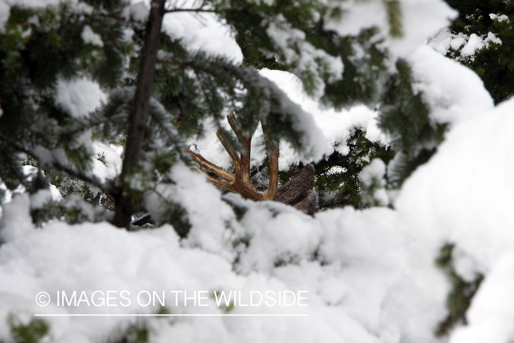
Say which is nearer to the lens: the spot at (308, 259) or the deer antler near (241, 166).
The spot at (308, 259).
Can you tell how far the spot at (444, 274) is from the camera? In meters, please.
0.353 m.
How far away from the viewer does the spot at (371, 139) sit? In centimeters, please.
159.8 cm.
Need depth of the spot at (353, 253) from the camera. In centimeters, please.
47.6 cm.
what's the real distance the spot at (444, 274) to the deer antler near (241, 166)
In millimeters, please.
1094 mm.
